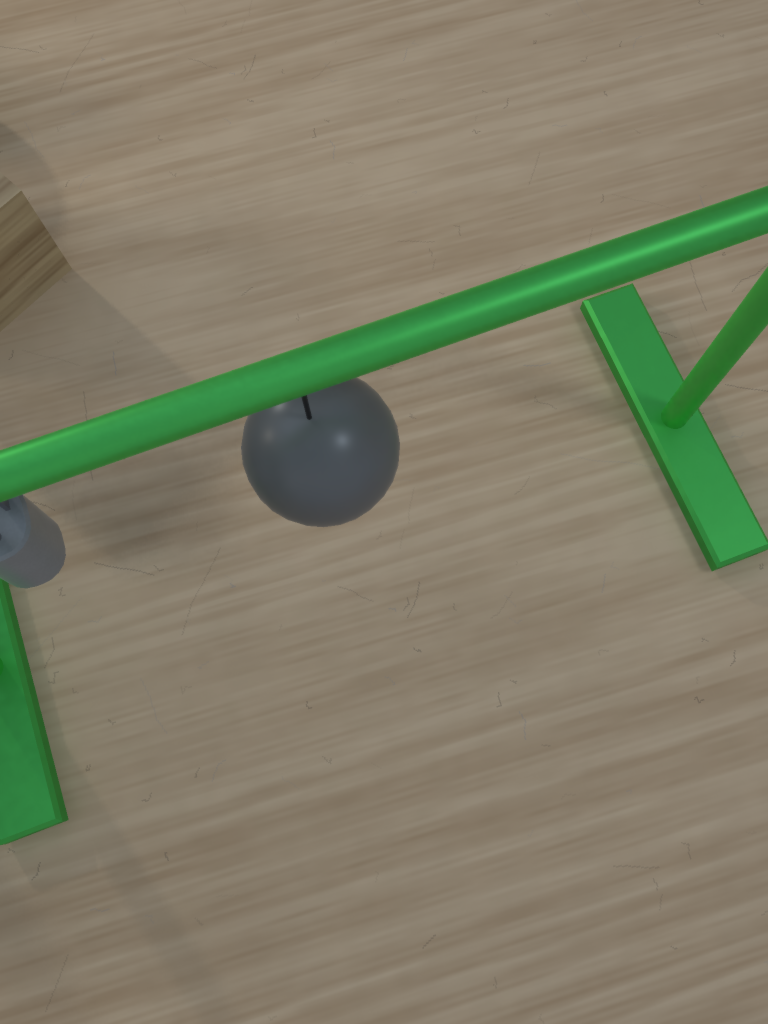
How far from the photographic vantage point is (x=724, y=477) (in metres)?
0.439

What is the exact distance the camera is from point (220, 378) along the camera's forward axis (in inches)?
9.67

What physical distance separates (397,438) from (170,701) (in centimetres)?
20.0

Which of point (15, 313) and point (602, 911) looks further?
point (15, 313)

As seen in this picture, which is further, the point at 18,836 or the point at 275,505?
the point at 18,836

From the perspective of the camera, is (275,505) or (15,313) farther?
(15,313)

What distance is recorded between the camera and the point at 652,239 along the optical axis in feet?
0.838

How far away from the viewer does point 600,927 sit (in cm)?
39.1

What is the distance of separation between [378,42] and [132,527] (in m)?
0.337

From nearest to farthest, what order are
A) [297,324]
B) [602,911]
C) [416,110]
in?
[602,911], [297,324], [416,110]

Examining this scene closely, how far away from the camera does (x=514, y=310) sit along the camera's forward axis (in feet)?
0.829

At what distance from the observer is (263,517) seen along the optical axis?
44.9 cm

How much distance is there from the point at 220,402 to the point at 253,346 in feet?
0.799

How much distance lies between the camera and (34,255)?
1.522 ft

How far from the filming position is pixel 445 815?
40.6cm

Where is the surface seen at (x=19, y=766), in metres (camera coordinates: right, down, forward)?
(-0.170, 0.119, 0.404)

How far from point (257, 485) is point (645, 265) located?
0.143 m

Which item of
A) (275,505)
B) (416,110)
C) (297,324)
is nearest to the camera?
(275,505)

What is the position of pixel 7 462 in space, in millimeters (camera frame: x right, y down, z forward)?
(-104, -14, 238)

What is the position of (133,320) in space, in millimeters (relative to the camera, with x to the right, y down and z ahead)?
(-140, -107, 484)

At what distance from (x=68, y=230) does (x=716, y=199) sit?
0.376 metres

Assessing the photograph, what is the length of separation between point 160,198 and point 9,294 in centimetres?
10.5

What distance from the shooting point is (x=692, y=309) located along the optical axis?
48.0cm
